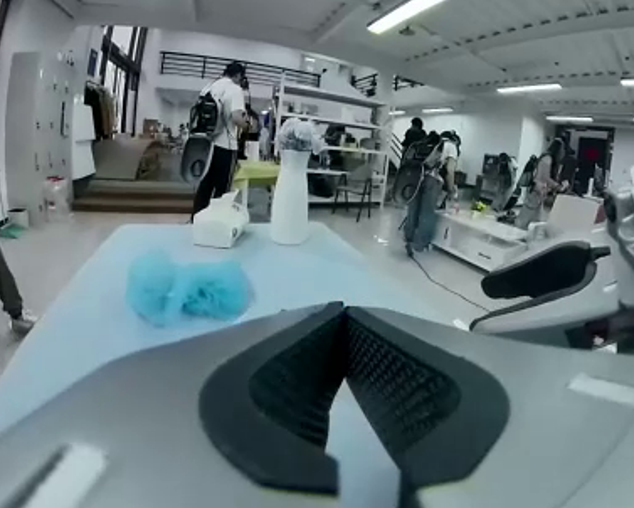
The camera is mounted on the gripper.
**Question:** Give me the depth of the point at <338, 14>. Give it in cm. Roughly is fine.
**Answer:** 235

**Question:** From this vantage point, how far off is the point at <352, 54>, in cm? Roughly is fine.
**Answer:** 349

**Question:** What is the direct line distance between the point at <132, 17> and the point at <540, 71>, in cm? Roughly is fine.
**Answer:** 690

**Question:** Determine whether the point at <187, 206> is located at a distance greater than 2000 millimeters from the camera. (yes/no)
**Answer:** yes

